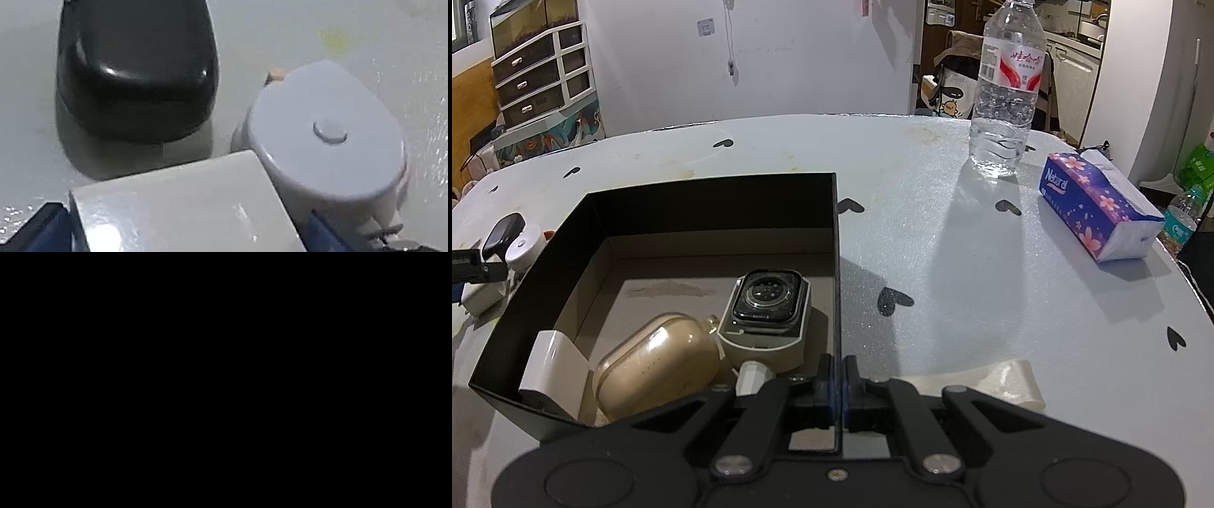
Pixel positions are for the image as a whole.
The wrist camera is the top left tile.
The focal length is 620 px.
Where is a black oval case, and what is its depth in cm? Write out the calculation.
Location: (136, 48)
Edge pixels: (57, 45), (217, 52)
Size in the image = sqrt((217 - 57)^2 + (52 - 45)^2) = 160 px
Actual size: about 5.0 cm
Depth = focal length * actual size / size in the image = 620 * 5.0 / 160 = 19.4 cm
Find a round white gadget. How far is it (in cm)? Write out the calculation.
Location: (322, 147)
Edge pixels: (281, 77), (384, 228)
Size in the image = sqrt((384 - 281)^2 + (228 - 77)^2) = 183 px
Actual size: about 5.8 cm
Depth = focal length * actual size / size in the image = 620 * 5.8 / 183 = 19.7 cm
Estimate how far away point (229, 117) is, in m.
0.216
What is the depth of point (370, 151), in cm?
18.1
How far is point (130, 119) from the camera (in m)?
0.181
